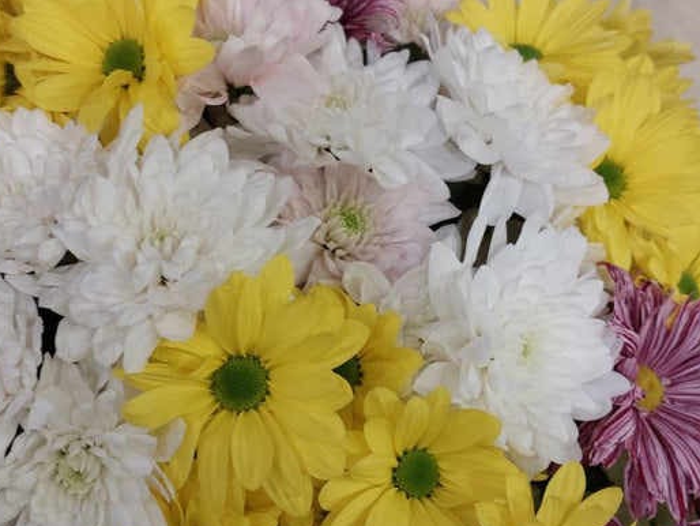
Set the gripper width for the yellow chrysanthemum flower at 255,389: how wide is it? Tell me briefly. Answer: Around 0.076m, I'd say.
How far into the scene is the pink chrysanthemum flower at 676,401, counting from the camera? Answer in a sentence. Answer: It's about 0.433m away.
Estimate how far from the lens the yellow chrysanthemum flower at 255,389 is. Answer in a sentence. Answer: The depth is 0.398m.
